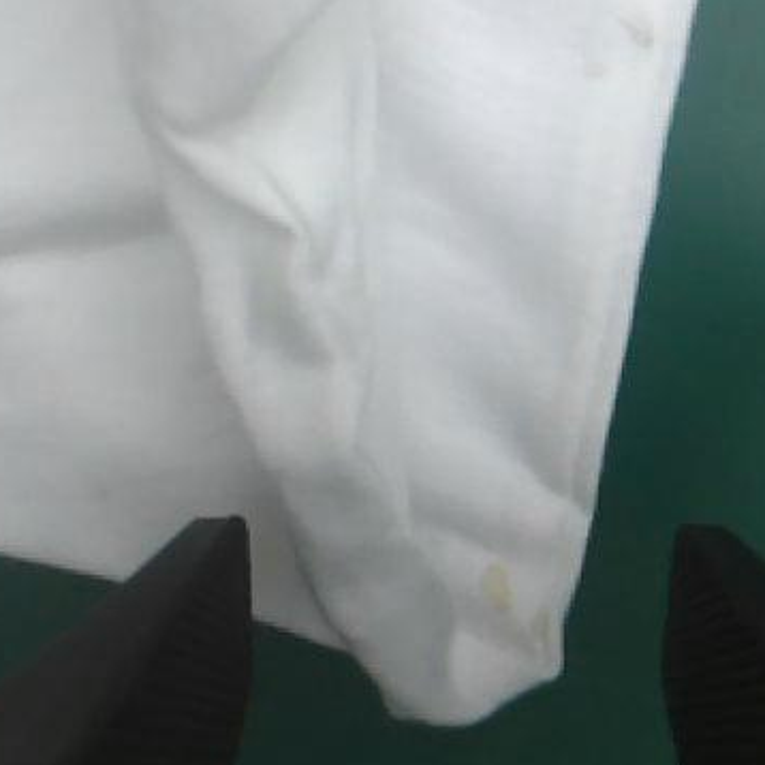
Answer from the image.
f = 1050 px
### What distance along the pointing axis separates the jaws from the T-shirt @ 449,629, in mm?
12

